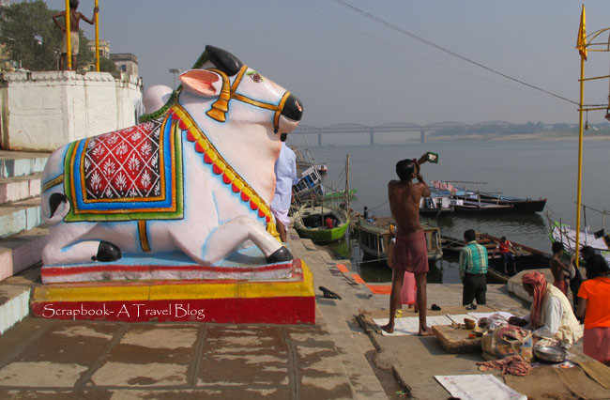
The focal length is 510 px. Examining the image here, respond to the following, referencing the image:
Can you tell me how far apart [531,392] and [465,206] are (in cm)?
3135

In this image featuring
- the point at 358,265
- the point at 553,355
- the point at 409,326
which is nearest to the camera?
the point at 553,355

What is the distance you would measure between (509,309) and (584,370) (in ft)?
11.6

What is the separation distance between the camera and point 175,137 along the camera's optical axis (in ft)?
15.5

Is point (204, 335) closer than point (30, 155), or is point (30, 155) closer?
point (204, 335)

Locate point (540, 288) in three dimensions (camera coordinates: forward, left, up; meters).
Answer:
(4.44, -2.06, -0.78)

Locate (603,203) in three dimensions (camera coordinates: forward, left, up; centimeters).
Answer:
(3994, -2355, -26)

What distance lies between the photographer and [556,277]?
24.8 feet

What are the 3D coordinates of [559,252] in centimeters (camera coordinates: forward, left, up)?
(770, -387, -79)

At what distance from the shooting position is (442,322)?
525cm

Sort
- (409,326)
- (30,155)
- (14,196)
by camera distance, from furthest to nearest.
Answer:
(30,155) > (14,196) > (409,326)

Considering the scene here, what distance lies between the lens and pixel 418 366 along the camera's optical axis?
4172 millimetres

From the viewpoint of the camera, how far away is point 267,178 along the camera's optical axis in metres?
5.11

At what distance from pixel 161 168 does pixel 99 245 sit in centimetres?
94

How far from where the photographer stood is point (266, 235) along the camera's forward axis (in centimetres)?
468

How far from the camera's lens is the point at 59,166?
4668 millimetres

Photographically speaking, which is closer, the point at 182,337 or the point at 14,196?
the point at 182,337

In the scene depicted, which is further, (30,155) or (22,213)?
(30,155)

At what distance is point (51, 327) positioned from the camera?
4.32 meters

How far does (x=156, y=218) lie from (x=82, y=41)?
39.3 m

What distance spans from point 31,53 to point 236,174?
38172 millimetres

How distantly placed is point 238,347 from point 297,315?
0.72 meters

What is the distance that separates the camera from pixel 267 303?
4.57 m
